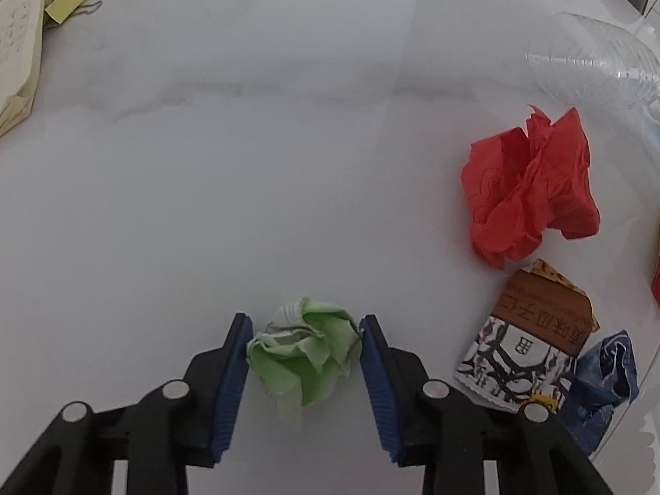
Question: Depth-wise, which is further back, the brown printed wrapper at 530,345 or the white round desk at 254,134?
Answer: The white round desk.

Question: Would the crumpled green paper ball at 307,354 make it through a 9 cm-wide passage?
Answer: Yes.

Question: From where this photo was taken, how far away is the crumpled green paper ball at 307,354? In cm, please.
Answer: Roughly 10.3 cm.

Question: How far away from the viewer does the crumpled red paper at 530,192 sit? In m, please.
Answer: Roughly 0.113 m.

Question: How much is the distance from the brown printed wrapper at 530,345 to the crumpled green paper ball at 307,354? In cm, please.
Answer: Roughly 8.6 cm.

